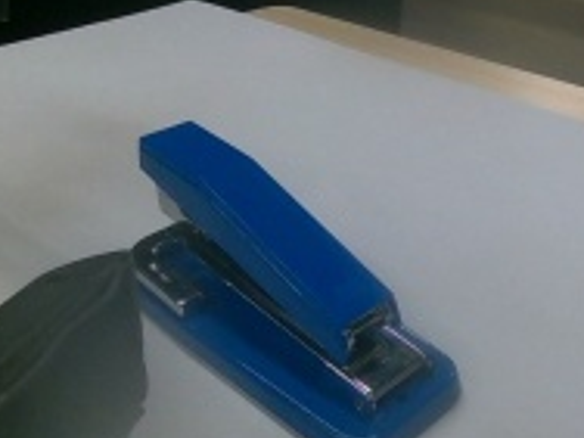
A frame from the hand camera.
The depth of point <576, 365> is 8.5 inches.
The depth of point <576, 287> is 9.8 inches.
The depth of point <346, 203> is 12.5 inches.
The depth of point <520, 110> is 15.4 inches.
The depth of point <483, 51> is 61.6 inches.
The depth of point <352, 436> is 7.4 inches.
